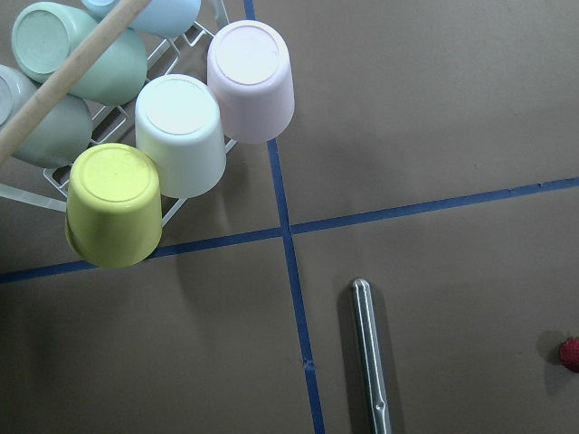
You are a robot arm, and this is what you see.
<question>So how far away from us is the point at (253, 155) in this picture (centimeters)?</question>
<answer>Approximately 44.2 cm</answer>
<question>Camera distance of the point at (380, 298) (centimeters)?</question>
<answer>Approximately 42.0 cm</answer>
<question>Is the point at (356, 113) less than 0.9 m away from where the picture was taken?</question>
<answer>Yes</answer>
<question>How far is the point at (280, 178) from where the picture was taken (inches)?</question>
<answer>Approximately 17.3 in</answer>
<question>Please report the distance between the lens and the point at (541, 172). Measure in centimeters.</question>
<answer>Approximately 43.3 cm</answer>
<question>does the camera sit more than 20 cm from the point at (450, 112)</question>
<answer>Yes</answer>
